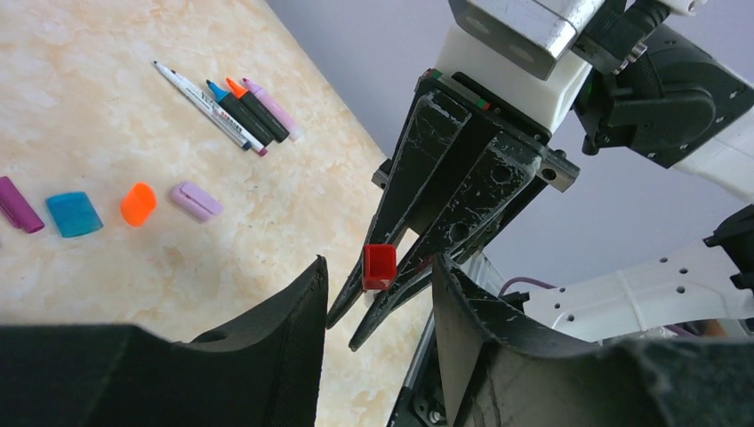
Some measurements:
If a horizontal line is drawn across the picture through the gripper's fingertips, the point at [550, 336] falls below it.
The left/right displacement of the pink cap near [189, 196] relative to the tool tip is 18.0 centimeters to the left.
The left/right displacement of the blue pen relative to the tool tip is 18.5 centimeters to the left.
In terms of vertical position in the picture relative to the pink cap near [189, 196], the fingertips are further down.
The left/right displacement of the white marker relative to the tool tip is 21.1 centimeters to the left.
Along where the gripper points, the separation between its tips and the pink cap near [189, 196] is 15.9 centimeters.
